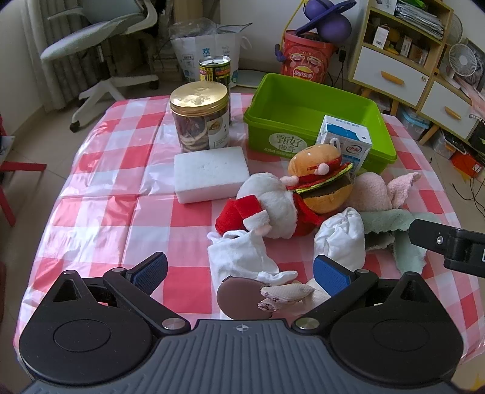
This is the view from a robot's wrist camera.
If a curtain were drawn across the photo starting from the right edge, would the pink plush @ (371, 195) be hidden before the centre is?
yes
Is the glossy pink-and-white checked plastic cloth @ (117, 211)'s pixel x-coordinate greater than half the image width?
no
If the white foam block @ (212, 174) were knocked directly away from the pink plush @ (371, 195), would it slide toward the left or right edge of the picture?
left
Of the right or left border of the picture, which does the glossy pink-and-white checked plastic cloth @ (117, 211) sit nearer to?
left
